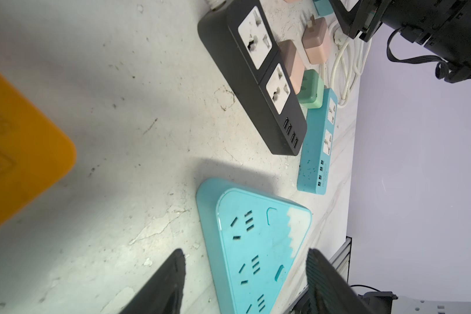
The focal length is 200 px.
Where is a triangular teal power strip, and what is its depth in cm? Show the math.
Pixel: (255, 225)
Edge pixels: (220, 311), (259, 191)
Size in pixels = sqrt((259 - 220)^2 + (311 - 191)^2) = 126 px
Actual size ≈ 11.2 cm
Depth = focal length * actual size / size in pixels = 200 * 11.2 / 126 = 17.8 cm
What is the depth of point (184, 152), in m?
0.151
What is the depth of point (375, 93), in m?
0.652
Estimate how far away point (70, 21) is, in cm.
9.7
